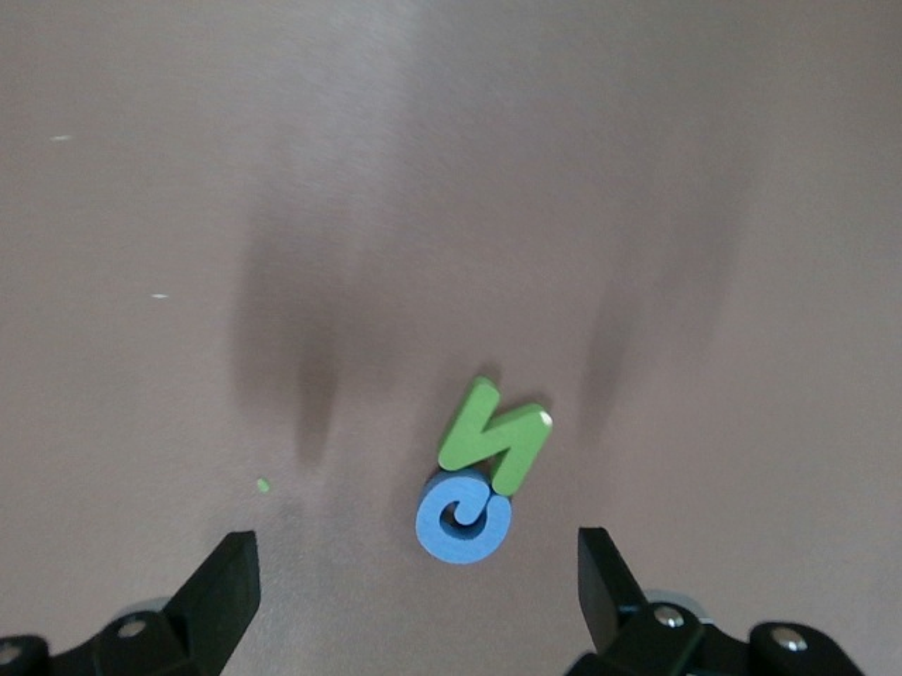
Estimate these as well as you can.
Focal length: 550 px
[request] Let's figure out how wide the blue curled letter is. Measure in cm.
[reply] 3.3
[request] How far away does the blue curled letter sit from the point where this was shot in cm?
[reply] 18.4
